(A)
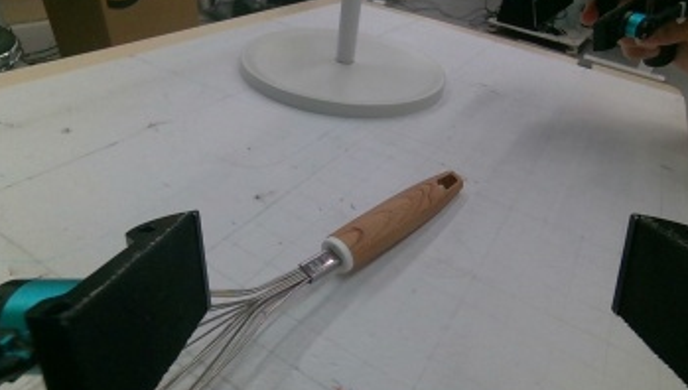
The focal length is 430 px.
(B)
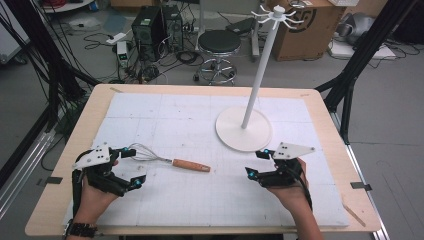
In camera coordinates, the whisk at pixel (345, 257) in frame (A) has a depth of 0.212 m.
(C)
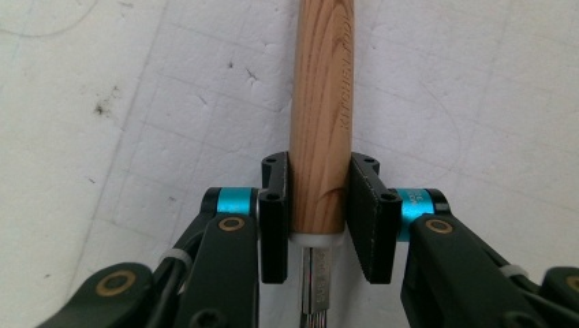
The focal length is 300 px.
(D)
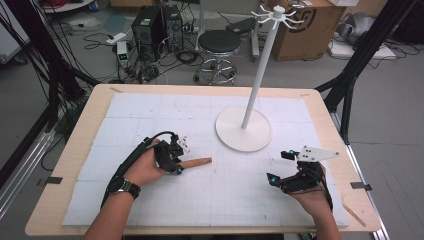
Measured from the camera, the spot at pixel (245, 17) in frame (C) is 0.112 m away.
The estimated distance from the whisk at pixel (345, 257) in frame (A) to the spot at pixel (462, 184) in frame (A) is 0.124 m.
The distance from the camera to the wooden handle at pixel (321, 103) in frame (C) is 0.079 m.
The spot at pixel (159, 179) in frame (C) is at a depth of 0.109 m.
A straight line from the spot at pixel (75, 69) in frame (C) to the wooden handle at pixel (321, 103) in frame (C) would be 0.098 m long.
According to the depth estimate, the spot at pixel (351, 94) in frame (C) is 0.084 m from the camera.
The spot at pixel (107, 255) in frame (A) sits 0.222 m from the camera.
